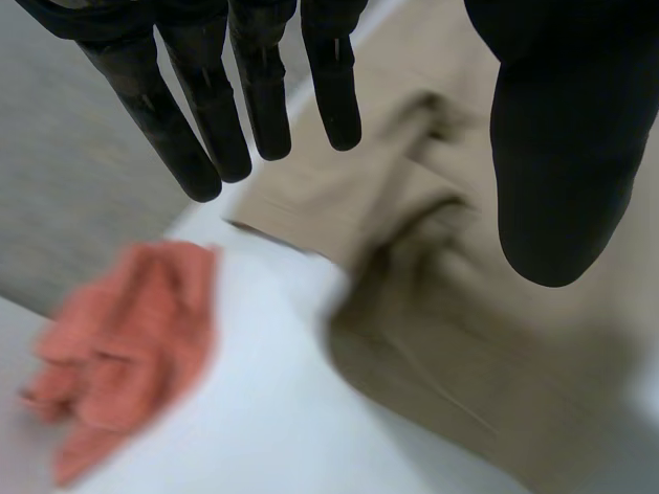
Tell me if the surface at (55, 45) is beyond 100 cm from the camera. no
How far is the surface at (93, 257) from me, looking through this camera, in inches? About 25.6 in from the camera.
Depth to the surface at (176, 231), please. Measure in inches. The surface at (176, 231) sits about 26.5 in away.
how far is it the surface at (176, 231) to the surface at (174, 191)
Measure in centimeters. It's about 6.7 cm.
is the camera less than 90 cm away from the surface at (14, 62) yes
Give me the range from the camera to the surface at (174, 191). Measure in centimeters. The depth is 65.8 cm.
